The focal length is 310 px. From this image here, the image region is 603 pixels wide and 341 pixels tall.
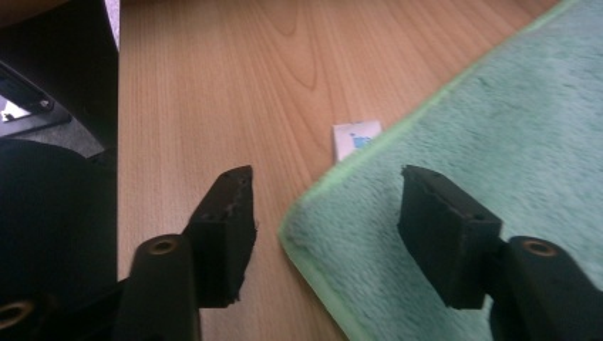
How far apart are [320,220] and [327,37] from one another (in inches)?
3.94

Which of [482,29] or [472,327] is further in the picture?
[482,29]

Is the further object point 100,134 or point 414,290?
point 100,134

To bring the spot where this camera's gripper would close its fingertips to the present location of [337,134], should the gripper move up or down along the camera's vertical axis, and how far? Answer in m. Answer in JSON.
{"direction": "up", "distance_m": 0.023}

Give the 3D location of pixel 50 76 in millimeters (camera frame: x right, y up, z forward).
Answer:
(-221, 83, 271)

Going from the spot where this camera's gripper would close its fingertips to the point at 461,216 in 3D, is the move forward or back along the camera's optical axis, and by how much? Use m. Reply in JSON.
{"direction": "back", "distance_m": 0.046}

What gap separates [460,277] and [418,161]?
0.219 feet

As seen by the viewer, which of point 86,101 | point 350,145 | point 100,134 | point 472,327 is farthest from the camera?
point 100,134

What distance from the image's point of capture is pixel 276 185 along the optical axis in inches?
5.18

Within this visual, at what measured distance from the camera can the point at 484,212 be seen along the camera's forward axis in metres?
0.068

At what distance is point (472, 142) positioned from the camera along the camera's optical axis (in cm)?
12.7

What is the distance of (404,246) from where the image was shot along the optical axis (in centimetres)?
10.1

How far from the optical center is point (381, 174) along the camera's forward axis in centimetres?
12.7

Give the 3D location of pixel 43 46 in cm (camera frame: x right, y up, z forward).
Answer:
(-20.8, 10.0, 24.8)

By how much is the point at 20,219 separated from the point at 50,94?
19.9cm

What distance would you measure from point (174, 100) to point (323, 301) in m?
0.122

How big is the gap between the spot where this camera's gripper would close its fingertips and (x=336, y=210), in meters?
0.015

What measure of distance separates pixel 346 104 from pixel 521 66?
0.266ft

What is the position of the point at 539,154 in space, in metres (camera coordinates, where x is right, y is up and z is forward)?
(0.094, 0.006, 0.121)

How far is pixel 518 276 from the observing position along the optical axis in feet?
0.184

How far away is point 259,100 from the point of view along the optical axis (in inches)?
5.99

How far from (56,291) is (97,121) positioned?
0.759 feet

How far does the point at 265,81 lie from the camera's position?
0.157 m

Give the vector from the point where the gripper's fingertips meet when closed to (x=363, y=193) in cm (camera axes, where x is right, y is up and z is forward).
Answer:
(1.6, -0.3, 1.2)

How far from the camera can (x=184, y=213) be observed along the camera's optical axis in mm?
132

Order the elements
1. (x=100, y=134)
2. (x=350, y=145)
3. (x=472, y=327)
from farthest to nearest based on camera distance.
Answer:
(x=100, y=134), (x=350, y=145), (x=472, y=327)
